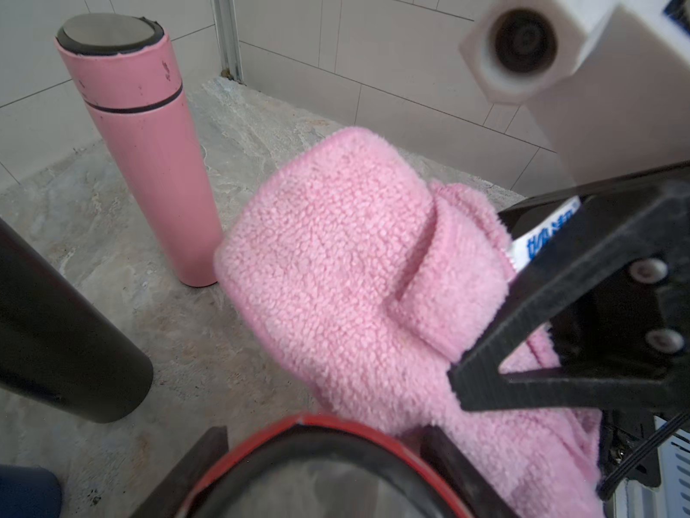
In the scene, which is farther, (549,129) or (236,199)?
(236,199)

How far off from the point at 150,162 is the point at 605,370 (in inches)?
10.59

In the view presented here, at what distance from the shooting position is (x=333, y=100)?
0.607 metres

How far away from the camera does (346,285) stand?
0.087m

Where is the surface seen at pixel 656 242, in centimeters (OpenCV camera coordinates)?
(8.2, -0.4, 8.3)

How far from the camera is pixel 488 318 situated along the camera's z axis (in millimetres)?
87

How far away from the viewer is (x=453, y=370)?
0.086 m

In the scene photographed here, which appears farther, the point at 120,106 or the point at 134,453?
the point at 134,453

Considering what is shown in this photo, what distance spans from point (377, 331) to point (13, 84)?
573mm

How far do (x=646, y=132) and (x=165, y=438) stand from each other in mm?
336

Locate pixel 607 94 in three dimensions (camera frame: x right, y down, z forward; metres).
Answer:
(0.082, -0.048, 0.099)

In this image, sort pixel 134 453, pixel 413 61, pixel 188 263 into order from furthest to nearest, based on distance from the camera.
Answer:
pixel 413 61, pixel 188 263, pixel 134 453

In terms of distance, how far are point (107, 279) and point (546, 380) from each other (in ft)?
1.310

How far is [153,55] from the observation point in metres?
0.171

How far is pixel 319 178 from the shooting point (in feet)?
0.291

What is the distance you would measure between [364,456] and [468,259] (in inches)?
2.14

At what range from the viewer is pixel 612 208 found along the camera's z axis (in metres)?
0.089

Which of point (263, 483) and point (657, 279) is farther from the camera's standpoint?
point (657, 279)

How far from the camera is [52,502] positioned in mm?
191

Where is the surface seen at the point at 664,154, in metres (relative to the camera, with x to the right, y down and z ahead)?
(0.098, -0.030, 0.098)

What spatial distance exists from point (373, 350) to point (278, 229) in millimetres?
44

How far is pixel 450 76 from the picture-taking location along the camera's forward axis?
1.647 ft

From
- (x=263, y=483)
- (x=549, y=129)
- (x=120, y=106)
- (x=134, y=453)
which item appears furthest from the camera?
(x=134, y=453)
